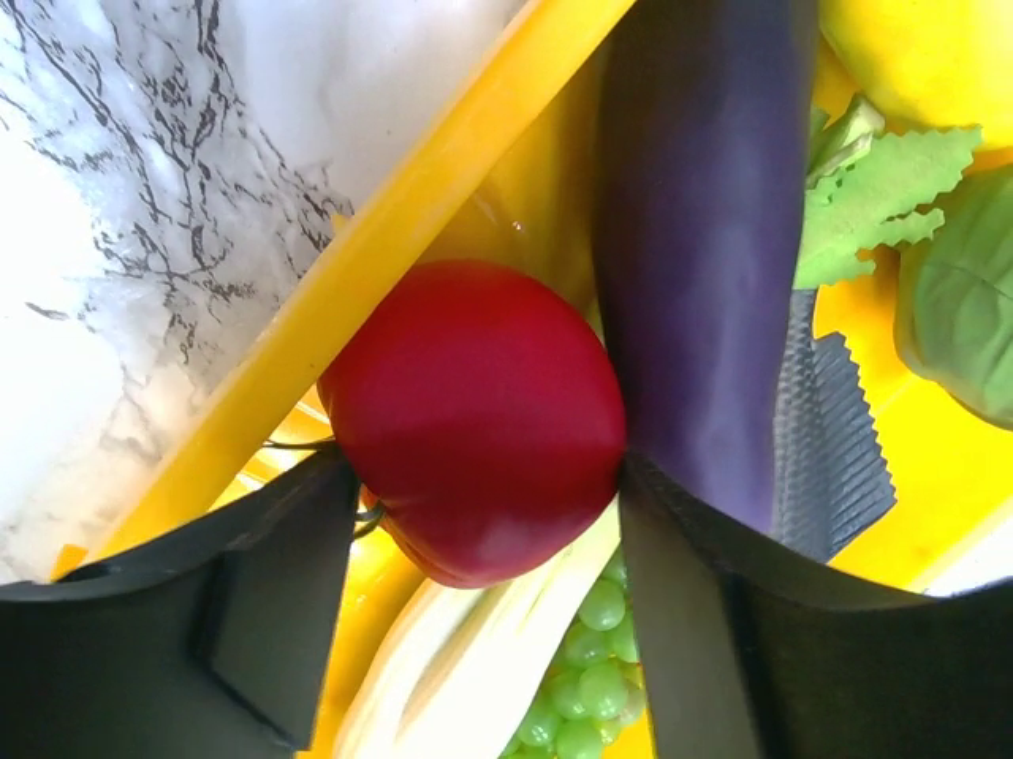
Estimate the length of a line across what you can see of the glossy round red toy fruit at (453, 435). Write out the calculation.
Physical span ≈ 6.0 cm
Edge pixels: (372, 501), (589, 327)
Span in the image = √((589 − 372)² + (501 − 327)²) = 278 px
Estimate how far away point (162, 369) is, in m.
0.17
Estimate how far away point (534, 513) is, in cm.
12.6
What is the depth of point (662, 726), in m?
0.10
